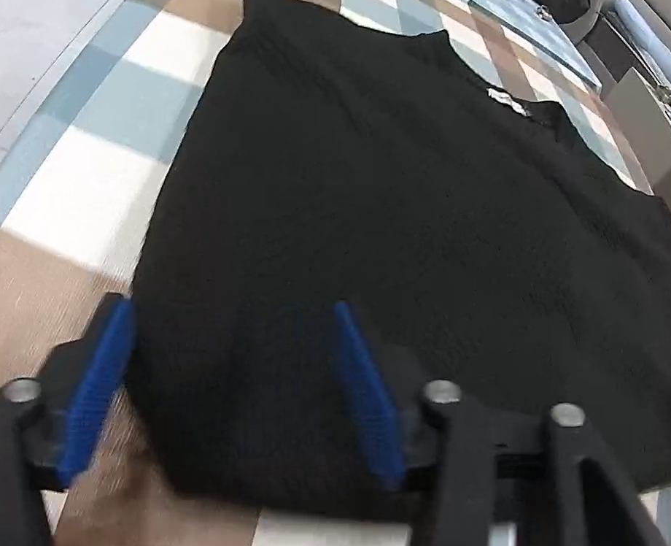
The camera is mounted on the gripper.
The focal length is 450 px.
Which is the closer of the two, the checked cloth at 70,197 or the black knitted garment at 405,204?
the checked cloth
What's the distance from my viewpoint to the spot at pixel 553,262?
29.4 centimetres
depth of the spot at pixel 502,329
23.7 centimetres
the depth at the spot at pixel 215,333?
16.1 centimetres
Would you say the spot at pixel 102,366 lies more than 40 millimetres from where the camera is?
yes
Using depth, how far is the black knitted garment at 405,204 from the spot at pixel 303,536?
17.2 centimetres
